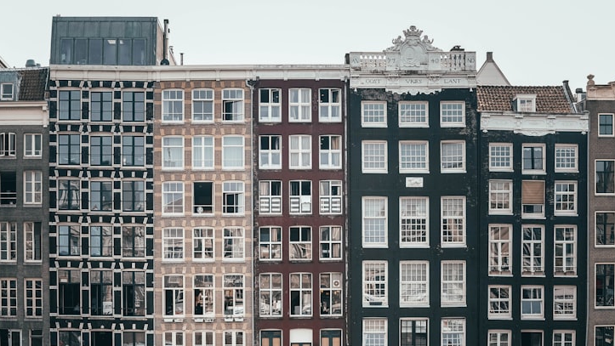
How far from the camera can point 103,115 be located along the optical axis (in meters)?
63.9

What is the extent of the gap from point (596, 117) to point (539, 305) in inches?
504

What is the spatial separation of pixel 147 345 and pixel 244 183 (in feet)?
39.7

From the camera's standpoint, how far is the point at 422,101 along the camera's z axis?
64.2 m

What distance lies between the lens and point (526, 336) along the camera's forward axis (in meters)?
64.0

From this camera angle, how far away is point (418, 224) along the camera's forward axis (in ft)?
210

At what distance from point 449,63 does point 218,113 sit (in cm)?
1534

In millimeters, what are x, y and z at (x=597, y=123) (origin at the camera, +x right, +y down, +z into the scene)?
(18938, -3217, 64787)

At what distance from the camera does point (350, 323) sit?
63.3 meters

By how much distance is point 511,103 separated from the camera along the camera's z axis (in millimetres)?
65286

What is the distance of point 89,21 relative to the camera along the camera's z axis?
66.6 metres

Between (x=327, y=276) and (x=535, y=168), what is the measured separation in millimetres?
15267

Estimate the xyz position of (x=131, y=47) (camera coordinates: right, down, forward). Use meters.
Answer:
(-11.71, -8.37, 65.91)

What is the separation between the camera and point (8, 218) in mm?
63448

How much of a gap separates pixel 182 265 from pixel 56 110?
1287 cm

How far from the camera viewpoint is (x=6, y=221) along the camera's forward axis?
63.5m

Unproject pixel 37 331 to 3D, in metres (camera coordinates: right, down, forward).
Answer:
(-17.32, 10.13, 62.97)

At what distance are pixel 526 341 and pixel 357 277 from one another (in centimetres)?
1178
